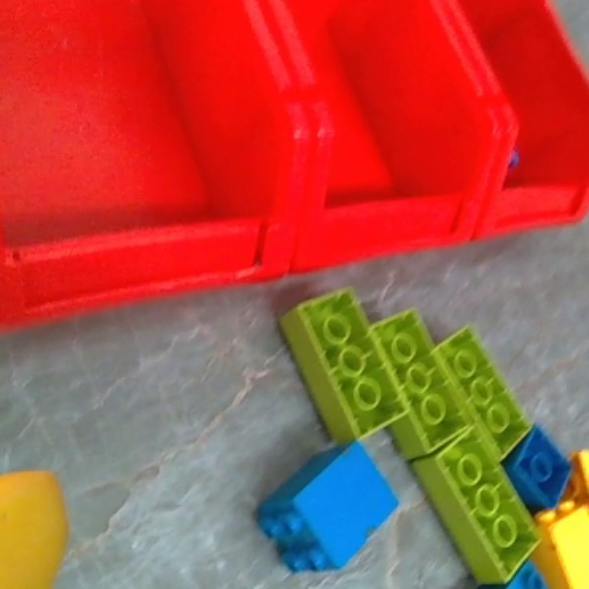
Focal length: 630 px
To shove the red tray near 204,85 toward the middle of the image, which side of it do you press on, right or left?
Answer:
Left.
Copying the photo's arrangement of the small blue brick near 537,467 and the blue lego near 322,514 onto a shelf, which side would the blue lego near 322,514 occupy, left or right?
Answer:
Left.
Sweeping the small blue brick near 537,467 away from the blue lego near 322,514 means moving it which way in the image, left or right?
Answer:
Right.
